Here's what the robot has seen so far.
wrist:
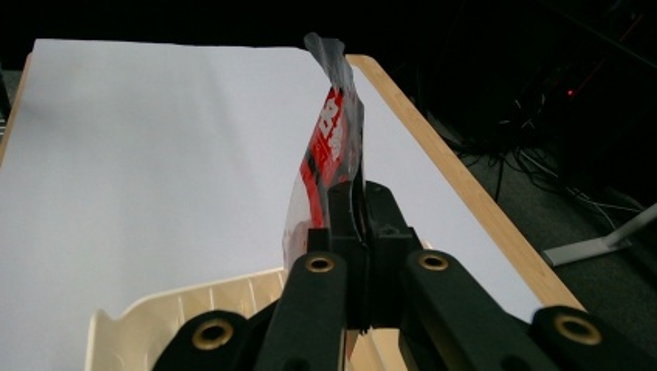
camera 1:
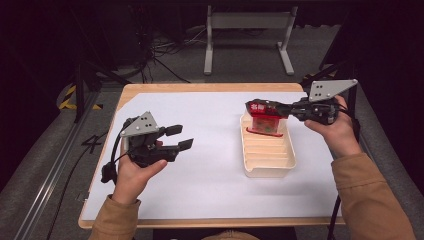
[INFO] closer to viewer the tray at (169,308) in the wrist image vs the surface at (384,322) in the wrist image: the surface at (384,322) in the wrist image
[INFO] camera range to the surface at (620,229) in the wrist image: 136 centimetres
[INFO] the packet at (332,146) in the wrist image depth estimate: 12 centimetres
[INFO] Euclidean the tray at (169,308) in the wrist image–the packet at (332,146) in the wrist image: 20 centimetres
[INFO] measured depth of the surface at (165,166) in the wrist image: 38 centimetres
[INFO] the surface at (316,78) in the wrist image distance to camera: 58 centimetres
